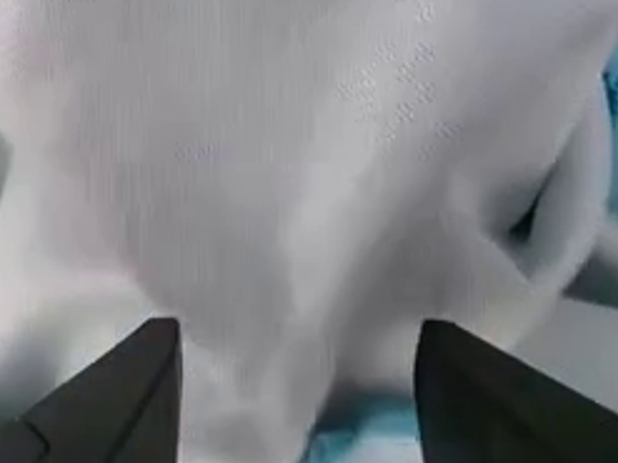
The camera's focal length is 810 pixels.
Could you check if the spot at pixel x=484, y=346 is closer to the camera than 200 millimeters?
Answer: Yes
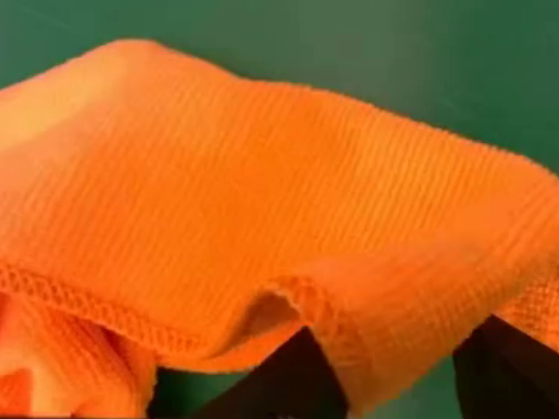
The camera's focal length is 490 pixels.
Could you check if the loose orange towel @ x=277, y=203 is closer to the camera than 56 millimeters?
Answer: No
